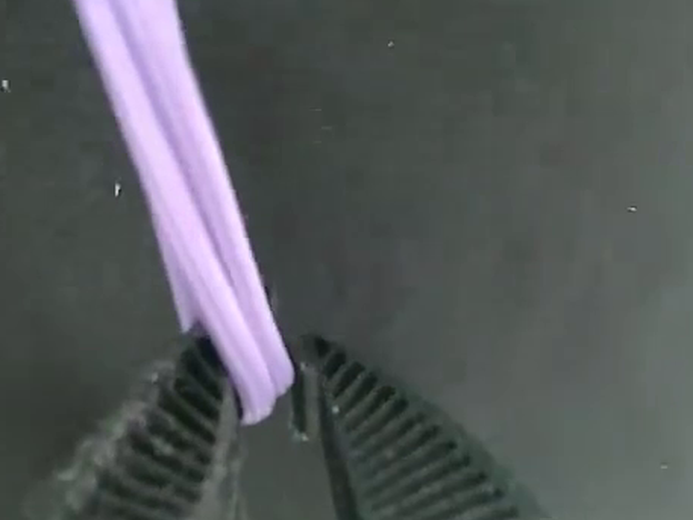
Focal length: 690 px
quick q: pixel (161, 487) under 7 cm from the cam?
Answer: No
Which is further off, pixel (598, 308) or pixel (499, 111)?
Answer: Pixel (598, 308)
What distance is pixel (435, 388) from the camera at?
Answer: About 24.1 cm
